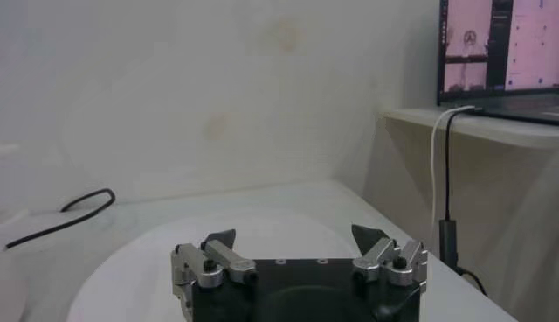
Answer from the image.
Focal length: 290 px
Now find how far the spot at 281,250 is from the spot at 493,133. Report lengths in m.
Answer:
0.352
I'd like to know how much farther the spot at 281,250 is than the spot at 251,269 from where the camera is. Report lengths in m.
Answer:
0.264
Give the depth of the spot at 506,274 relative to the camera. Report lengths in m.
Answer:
0.800
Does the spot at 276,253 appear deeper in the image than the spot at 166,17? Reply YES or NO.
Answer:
NO
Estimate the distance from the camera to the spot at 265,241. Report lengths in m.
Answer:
0.430
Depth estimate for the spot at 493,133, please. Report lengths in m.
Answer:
0.417
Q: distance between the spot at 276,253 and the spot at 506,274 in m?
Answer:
0.772
